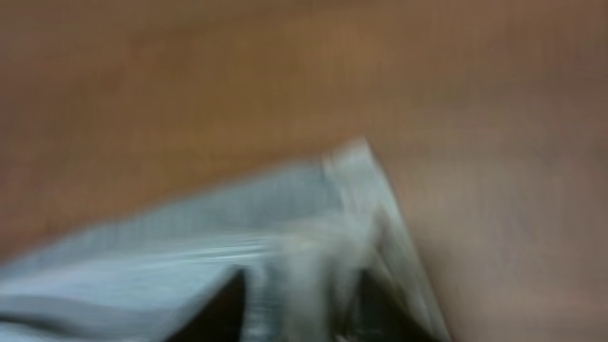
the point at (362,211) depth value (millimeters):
225
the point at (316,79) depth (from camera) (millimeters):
278
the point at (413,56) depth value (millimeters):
250
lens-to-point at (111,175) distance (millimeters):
338
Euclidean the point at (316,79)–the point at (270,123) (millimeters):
58
